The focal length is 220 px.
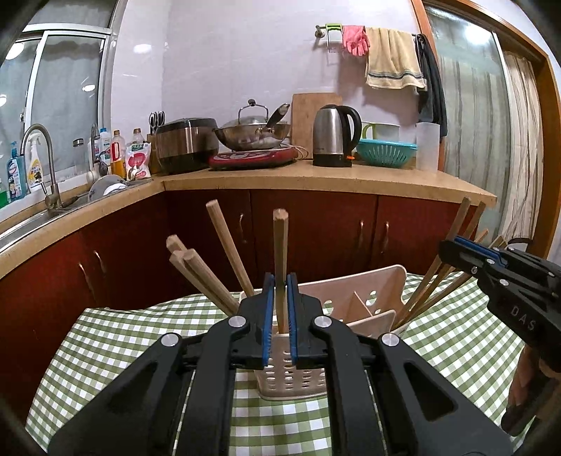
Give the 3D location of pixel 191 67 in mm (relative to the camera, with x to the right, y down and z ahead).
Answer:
(-583, -1046, 1048)

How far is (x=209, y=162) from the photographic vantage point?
0.777 meters

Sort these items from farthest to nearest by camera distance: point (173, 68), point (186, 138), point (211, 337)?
point (173, 68)
point (186, 138)
point (211, 337)

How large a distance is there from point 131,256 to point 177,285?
0.910ft

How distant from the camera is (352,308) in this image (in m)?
0.229

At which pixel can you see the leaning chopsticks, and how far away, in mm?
(452, 233), 130 mm

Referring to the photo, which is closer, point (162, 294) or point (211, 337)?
point (211, 337)

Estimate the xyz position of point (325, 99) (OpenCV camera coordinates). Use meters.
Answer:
(0.224, -0.634, 0.933)

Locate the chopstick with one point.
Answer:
[281, 260]

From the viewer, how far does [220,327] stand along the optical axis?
0.072 meters

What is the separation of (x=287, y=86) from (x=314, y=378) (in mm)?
1204

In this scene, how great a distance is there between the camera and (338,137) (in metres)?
0.695

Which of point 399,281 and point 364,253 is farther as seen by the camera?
point 364,253

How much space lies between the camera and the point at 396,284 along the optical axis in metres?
0.228

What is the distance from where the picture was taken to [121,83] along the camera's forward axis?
0.826 metres

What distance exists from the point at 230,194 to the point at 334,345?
25.00 inches

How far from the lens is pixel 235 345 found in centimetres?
6.7

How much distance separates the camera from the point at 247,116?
0.709 metres

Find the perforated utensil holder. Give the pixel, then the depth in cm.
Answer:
(354, 281), 22.1 cm

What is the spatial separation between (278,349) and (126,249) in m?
0.636
